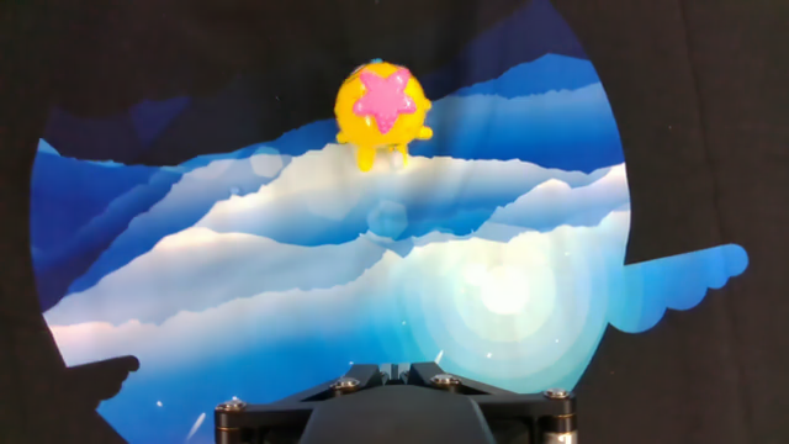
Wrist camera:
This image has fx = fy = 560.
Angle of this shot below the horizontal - 87°
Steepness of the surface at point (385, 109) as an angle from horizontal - 18°
